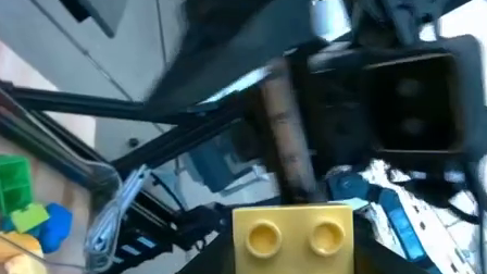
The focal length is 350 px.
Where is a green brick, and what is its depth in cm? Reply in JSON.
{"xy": [9, 166], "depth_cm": 39.5}
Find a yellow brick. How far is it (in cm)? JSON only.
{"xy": [294, 239], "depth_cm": 9.3}
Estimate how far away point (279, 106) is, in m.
0.163
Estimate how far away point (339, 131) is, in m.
0.172
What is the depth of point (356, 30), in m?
0.221
